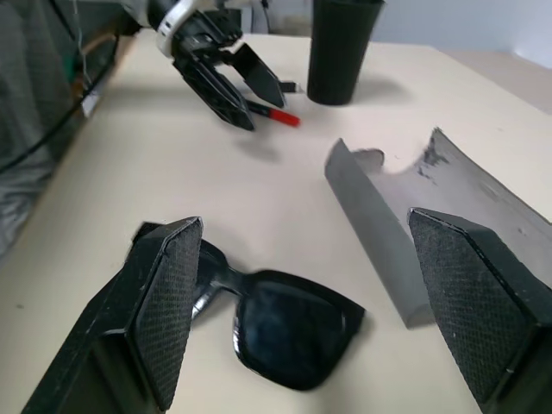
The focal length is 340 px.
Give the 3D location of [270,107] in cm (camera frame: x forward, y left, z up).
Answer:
(39.4, 0.3, 11.4)

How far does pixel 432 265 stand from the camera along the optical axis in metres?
0.09

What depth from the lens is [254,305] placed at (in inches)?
6.84

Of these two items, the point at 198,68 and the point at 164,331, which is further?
the point at 198,68

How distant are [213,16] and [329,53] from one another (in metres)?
0.13

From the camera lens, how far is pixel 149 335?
2.46 inches

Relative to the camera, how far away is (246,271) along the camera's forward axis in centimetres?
21.2

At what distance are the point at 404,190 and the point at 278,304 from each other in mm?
168

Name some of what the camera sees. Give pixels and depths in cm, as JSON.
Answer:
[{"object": "marker", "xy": [278, 115], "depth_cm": 36.8}]

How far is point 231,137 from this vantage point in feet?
1.10

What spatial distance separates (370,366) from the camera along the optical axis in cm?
17.4

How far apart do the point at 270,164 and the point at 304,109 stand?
0.423 feet

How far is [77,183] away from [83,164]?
0.088 ft

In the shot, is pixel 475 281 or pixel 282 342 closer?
pixel 475 281

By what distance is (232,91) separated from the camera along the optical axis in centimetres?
29.6

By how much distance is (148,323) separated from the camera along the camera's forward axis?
62mm

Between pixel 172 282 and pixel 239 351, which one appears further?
pixel 239 351

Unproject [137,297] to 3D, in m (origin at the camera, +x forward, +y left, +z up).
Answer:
(0.061, 0.024, -0.016)
